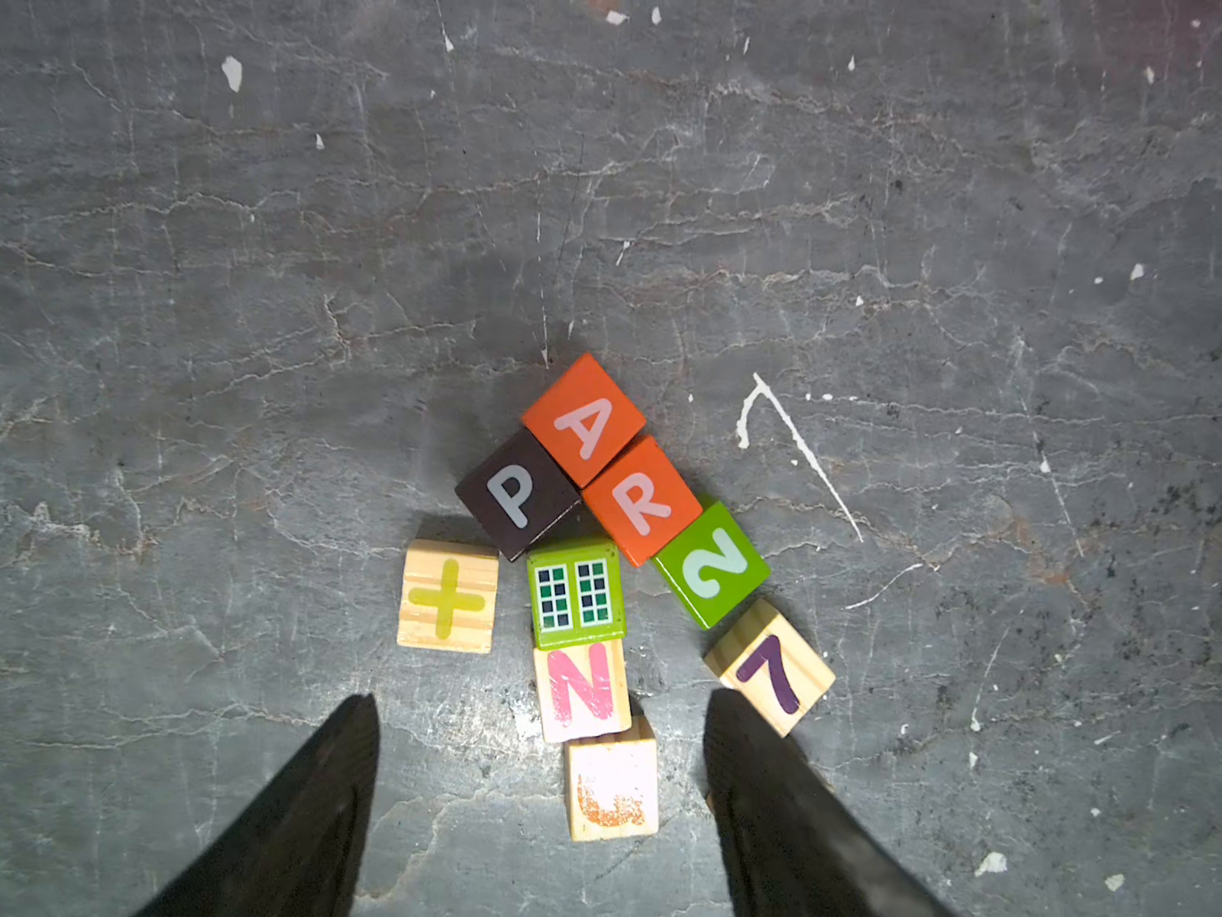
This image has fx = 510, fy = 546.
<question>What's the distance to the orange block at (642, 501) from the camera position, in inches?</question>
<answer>Seen from the camera, the orange block at (642, 501) lies at a depth of 6.5 in.</answer>
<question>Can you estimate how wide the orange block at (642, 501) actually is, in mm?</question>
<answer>The width of the orange block at (642, 501) is 29 mm.</answer>
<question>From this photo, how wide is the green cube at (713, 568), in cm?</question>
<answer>The green cube at (713, 568) is approximately 2.9 cm in width.</answer>
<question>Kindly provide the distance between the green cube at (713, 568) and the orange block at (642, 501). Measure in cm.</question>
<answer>The 3D distance between the green cube at (713, 568) and the orange block at (642, 501) comes to 3.1 cm.</answer>
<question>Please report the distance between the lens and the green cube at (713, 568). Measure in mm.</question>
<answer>The green cube at (713, 568) lies at roughly 167 mm from the camera.</answer>
